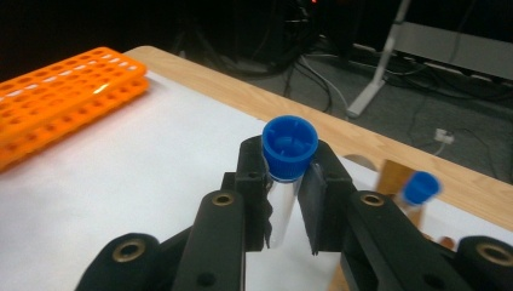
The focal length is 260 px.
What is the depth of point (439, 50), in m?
1.342
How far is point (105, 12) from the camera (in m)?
1.113
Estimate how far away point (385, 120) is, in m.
1.392
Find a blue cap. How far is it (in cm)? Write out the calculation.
Position in the image: (289, 135)
Edge pixels: (289, 115), (289, 180)
Apparent span = 180 − 115 = 65 px
True span ≈ 2.2 cm
Distance = focal length × true span / apparent span = 260 × 2.2 / 65 = 8.8 cm
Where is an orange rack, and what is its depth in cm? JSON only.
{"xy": [56, 98], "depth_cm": 34.5}
